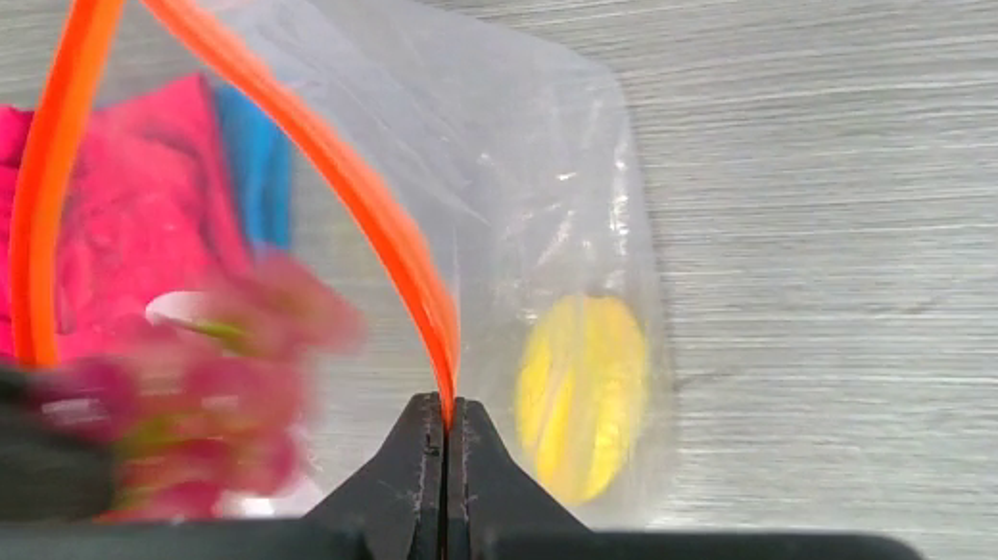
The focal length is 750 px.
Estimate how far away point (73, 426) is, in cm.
13.9
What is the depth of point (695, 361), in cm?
36.2
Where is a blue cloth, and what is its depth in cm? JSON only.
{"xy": [258, 148], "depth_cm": 40.4}
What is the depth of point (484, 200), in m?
0.386
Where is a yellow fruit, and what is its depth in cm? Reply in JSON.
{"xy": [582, 382], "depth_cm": 37.3}
